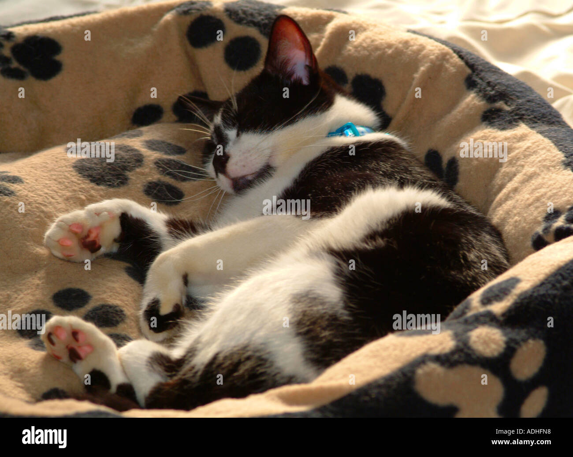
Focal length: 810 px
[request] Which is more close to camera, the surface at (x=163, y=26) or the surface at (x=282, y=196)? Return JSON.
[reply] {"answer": "surface at (x=282, y=196)"}
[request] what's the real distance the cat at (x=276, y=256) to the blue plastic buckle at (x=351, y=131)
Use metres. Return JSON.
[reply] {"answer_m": 0.113}
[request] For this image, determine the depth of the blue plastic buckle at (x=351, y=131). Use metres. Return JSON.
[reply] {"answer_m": 0.536}
